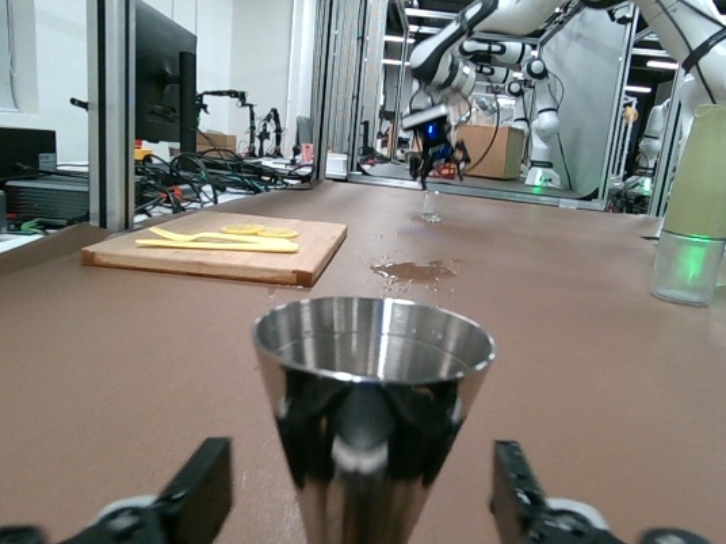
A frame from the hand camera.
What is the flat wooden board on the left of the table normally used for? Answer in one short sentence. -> It is normally used as a surface for cutting food.
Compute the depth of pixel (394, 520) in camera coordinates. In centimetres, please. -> 11.1 centimeters
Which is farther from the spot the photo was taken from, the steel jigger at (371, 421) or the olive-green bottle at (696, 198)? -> the olive-green bottle
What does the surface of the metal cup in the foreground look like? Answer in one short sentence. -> It is smooth and shiny, with mirror-like reflections on the outside.
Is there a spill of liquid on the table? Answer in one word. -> Yes
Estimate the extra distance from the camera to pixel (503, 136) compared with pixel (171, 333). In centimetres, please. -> 268.5 centimeters
